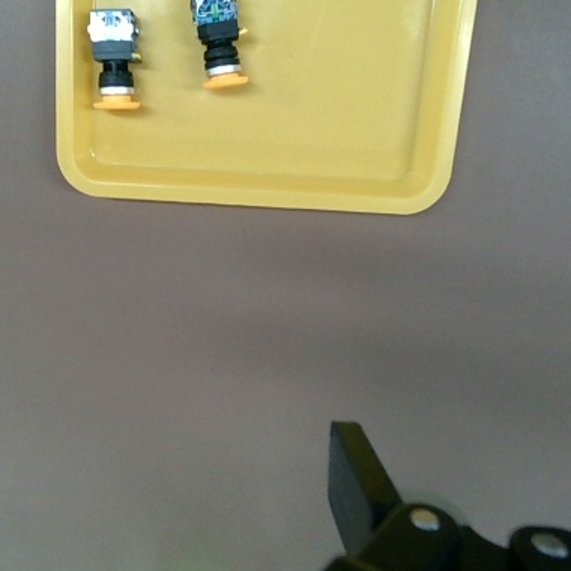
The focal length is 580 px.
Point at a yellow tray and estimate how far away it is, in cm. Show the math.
Location: (350, 41)
Edges: (55, 24), (470, 45)
Apparent size = √((470 - 55)² + (45 - 24)²) = 416 px
Actual size ≈ 33.7 cm
Distance = focal length · actual size / apparent size = 580 · 33.7 / 416 = 47.0 cm
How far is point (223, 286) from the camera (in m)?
0.545
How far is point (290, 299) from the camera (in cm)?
54.6
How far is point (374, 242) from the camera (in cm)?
53.1
